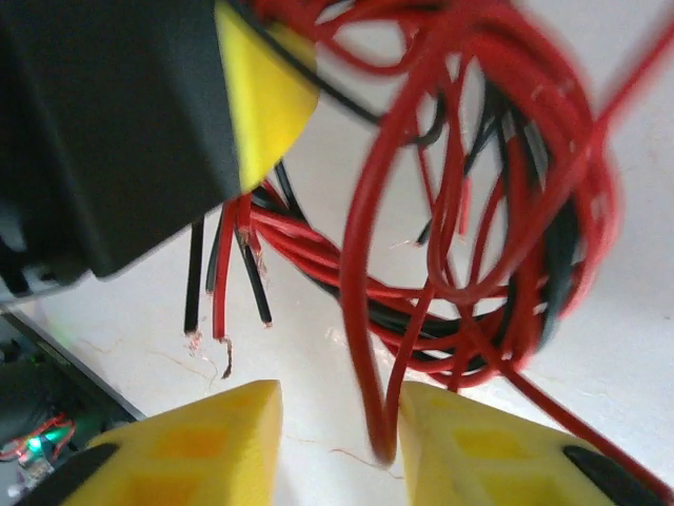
1. How far is the point at (621, 306) from where the picture was taken?
[A] 40.7 cm [B] 68.1 cm [C] 24.3 cm [D] 14.5 cm
D
2. Camera-to-point at (654, 192) range?
[A] 6.4 cm [B] 13.9 cm
B
3. What depth would a depth sensor at the camera report for the point at (605, 461)?
[A] 6.0 cm [B] 9.7 cm [C] 15.5 cm
A
4. From this vantage point, how far off is the point at (186, 150)?
[A] 3.7 cm [B] 16.2 cm [C] 7.7 cm
C
5. Kindly provide the distance between the point at (654, 192) and the point at (136, 461).
[A] 10.2 cm [B] 3.9 cm [C] 16.7 cm [D] 6.3 cm
C
